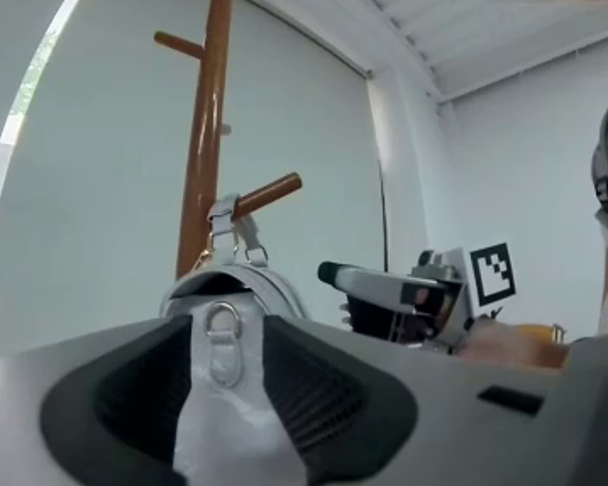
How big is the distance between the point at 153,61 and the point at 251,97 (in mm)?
397

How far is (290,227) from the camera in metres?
0.984

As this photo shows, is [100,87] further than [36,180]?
Yes

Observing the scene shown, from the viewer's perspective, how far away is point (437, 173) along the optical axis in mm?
1803

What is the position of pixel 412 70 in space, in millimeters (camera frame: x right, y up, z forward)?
(928, 1276, 1751)

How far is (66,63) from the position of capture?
1.238 feet

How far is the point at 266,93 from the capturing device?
926 mm

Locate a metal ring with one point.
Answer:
(221, 331)

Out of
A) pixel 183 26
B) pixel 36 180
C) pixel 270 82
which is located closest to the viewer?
pixel 36 180

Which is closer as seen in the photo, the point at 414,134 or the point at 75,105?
the point at 75,105

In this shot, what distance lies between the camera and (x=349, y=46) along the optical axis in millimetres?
1362

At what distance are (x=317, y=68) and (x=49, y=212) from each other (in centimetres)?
138.9

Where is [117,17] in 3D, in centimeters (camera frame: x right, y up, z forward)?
(-54.8, 71.8, 46.3)

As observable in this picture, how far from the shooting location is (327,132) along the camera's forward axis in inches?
47.76

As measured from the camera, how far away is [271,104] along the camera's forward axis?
0.942 meters

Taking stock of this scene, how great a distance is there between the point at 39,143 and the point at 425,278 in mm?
787

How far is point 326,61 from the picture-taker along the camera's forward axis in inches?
50.69

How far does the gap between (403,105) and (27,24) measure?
6.248 ft
